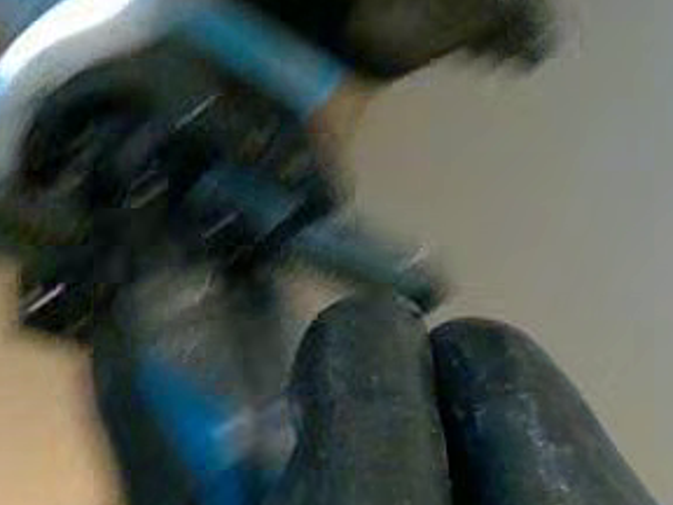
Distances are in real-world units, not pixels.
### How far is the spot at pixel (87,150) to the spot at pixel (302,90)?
About 4.1 centimetres.

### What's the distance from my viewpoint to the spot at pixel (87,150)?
About 16.6 centimetres.

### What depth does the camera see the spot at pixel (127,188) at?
About 15.9 centimetres.

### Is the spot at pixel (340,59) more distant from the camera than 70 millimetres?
Yes.

